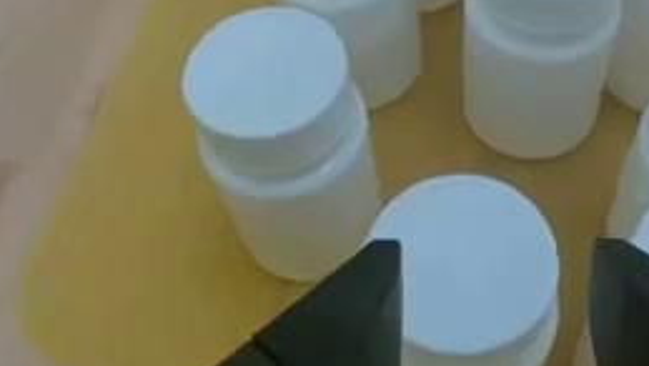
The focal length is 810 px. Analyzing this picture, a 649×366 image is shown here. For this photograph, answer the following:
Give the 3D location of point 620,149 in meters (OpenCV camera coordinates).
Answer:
(0.088, -0.010, 0.233)

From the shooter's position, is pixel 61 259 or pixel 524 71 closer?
pixel 61 259

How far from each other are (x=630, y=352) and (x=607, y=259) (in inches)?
0.51

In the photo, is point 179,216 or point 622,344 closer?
point 622,344

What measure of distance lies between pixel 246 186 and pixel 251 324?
53mm

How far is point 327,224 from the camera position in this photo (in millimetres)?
199

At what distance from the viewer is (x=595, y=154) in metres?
0.233

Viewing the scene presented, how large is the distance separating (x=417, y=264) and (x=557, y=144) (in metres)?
0.094

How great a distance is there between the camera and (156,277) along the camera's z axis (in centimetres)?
19.9

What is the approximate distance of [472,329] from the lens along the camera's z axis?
14.2 centimetres

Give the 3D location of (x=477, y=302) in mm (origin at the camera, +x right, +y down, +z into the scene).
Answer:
(27, 21, 144)

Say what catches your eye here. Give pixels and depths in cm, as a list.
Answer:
- tray (179, 186): 20.6 cm

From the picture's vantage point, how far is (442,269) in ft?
0.486

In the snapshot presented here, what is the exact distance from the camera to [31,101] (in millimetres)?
275

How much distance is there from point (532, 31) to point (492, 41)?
0.039ft

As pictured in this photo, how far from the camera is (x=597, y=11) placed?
0.598 feet

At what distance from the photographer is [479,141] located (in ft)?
0.792

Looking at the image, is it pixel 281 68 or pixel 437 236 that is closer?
pixel 437 236
